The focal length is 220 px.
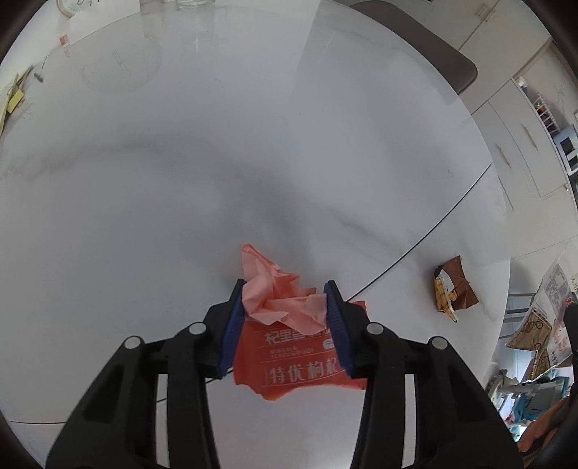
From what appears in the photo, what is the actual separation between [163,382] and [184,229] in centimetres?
10.2

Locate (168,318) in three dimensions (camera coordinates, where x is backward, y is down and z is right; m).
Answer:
(-0.116, 0.051, -0.071)

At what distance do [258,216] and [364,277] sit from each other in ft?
0.278

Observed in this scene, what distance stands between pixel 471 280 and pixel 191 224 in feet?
0.883

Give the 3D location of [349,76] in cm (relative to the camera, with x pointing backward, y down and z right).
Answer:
(-21.6, -19.7, 8.0)

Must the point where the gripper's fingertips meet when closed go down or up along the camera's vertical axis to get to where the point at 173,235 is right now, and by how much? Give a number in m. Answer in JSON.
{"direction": "up", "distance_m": 0.035}

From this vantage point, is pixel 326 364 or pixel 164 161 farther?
pixel 164 161

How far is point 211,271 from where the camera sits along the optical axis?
0.129 metres

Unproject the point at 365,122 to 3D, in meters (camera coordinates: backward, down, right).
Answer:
(-0.193, -0.113, 0.080)

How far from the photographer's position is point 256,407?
0.110m

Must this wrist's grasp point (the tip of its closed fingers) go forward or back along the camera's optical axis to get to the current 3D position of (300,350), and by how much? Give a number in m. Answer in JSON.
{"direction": "back", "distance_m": 0.025}

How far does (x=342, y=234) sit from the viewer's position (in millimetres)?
153

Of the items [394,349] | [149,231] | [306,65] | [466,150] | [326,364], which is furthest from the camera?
[466,150]

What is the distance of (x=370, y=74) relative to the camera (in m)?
0.231

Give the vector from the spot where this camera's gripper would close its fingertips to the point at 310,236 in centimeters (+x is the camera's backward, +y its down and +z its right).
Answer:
(-1.7, -3.4, 1.7)

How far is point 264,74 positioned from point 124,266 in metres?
0.217

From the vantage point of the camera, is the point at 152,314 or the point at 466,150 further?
the point at 466,150

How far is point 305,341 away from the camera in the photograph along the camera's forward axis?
0.108 meters

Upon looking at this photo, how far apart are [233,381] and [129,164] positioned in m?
0.170

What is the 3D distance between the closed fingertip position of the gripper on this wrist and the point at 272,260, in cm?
2.2

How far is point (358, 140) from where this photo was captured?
0.599 feet

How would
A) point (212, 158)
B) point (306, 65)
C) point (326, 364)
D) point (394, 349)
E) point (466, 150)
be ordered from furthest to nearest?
1. point (466, 150)
2. point (306, 65)
3. point (212, 158)
4. point (326, 364)
5. point (394, 349)

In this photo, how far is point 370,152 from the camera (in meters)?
0.181

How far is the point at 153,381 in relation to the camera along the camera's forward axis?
6.0 cm

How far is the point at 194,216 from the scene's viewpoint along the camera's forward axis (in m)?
0.136

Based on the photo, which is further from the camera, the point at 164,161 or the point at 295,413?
the point at 164,161

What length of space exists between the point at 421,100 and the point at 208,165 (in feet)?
1.044
